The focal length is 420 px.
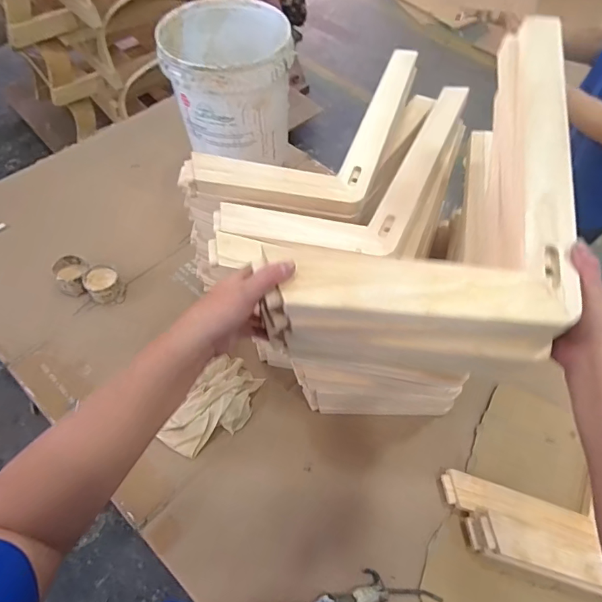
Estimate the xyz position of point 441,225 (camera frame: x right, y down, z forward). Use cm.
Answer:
(33.0, -16.7, 100.1)

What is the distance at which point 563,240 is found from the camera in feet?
1.387

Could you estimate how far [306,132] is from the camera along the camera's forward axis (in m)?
2.394

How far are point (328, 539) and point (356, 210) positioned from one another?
59.5 cm

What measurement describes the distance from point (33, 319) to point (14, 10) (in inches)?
48.48

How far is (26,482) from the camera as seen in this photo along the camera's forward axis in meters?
0.326

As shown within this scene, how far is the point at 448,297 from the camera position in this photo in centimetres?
38.2

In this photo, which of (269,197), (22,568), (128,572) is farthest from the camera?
(128,572)

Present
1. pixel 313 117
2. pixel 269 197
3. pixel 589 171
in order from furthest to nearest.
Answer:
pixel 313 117 > pixel 589 171 > pixel 269 197

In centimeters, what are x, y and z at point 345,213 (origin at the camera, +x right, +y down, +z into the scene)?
(7.4, -13.7, 71.1)

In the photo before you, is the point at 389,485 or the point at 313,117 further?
the point at 313,117

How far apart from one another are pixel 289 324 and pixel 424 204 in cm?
39.1

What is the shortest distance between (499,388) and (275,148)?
81.9 centimetres

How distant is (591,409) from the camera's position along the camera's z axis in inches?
15.24

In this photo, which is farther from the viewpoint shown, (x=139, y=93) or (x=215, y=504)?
(x=139, y=93)

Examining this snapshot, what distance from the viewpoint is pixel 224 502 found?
0.795m

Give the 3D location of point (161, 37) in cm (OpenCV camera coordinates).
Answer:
(-32.6, -60.8, 106.7)

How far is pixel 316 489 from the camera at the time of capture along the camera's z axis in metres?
0.798

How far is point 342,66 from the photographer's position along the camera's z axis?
254.2cm

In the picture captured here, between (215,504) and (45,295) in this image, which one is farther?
(45,295)

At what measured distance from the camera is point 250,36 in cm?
116.6

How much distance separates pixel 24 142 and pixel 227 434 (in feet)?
6.888

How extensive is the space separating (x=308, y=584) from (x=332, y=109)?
7.677ft
